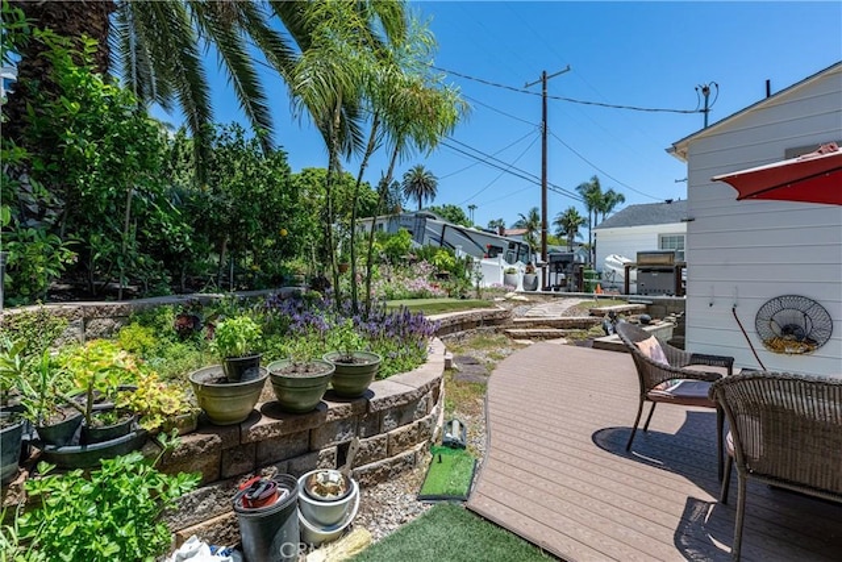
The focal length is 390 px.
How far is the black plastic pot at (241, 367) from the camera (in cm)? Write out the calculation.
Edges: (223, 371), (260, 365)
Actual span ≈ 20.0 cm
Span in the image = √((260 − 223)² + (371 − 365)²) = 37 px
Distance from the camera = focal length × actual span / span in the image = 390 × 20.0 / 37 = 210.8 cm
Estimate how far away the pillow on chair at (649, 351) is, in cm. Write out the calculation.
Edges: (647, 337), (668, 366)
Actual span ≈ 30.5 cm
Span in the image = √((668 − 647)² + (366 − 337)²) = 36 px
Distance from the camera = focal length × actual span / span in the image = 390 × 30.5 / 36 = 330.4 cm
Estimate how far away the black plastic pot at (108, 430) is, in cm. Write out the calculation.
Edges: (80, 437), (131, 426)
Actual span ≈ 22.4 cm
Span in the image = √((131 − 80)² + (437 − 426)²) = 52 px
Distance from the camera = focal length × actual span / span in the image = 390 × 22.4 / 52 = 168.0 cm
